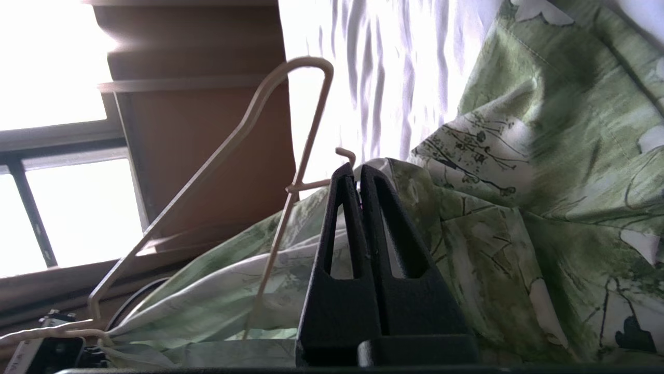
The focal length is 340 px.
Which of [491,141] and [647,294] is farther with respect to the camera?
[491,141]

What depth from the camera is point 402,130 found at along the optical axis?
39.1 centimetres

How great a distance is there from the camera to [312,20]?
598mm

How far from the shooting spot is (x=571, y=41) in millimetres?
188

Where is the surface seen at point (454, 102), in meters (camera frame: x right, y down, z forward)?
(0.109, -0.078, 0.300)

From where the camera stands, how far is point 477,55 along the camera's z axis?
26.4cm

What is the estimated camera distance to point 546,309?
181 mm

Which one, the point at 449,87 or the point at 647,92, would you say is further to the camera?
the point at 449,87

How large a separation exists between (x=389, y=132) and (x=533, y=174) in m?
0.218

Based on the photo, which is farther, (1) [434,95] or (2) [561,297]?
(1) [434,95]

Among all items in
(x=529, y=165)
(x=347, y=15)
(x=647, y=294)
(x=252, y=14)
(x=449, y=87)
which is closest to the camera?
(x=647, y=294)

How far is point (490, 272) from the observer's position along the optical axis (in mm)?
188

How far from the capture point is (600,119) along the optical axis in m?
0.186

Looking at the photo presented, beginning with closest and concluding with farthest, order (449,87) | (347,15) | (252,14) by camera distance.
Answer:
(449,87), (347,15), (252,14)

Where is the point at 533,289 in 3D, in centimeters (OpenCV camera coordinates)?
(11.1, 5.6, 18.4)

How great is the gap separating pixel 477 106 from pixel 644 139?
109 mm

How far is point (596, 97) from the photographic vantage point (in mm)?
185

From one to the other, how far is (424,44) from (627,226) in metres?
0.233

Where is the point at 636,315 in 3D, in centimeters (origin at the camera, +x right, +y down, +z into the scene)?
(14.9, 6.2, 16.2)

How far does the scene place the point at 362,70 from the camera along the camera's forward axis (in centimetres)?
45.9

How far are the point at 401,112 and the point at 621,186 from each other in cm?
24.4

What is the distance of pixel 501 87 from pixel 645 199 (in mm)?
114
